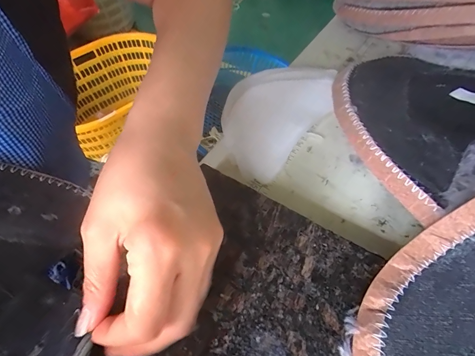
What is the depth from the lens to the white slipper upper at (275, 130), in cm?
31.4
